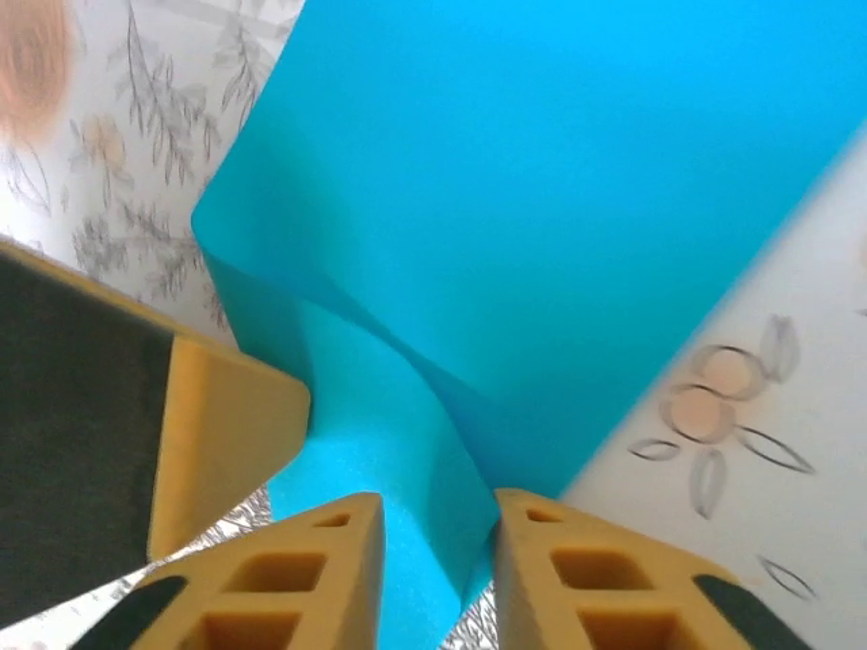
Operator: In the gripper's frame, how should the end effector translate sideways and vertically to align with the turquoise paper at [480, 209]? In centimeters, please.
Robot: Right by 0.8 centimeters / up by 4.8 centimeters.
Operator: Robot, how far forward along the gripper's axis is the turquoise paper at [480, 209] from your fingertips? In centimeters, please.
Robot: Around 2.8 centimeters.
